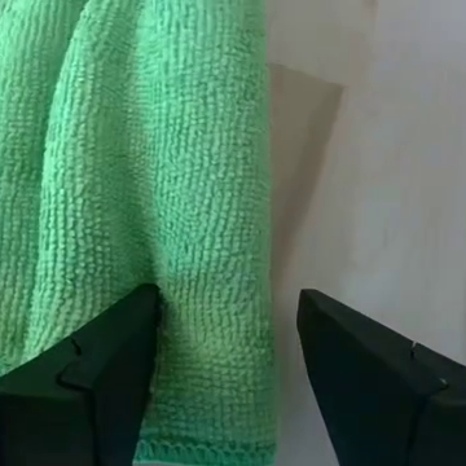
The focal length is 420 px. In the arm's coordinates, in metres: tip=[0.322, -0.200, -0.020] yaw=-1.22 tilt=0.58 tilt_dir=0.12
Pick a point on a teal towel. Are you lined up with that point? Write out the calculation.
Teal towel: at (25, 136)
Where the gripper would land: (235, 310)
Error right in the image ≈ -0.056 m
Error up in the image ≈ 0.044 m
Image right, in the arm's axes = (cos(yaw), sin(yaw)) = (cos(-1.22), sin(-1.22)) = (0.344, -0.939)
Image up, in the arm's axes = (-sin(yaw), cos(yaw)) = (0.939, 0.344)
Move = error right · image right + error up · image up = -0.056 · (0.344, -0.939) + 0.044 · (0.939, 0.344) = (0.022, 0.068) m
Goal = tip + move = (0.322, -0.200) + (0.022, 0.068) = (0.344, -0.132) m
Distance to move = √(0.022² + 0.068²) = 0.071 m
Lined up (within 0.02 m)? 0.071 ≥ 0.02, so no
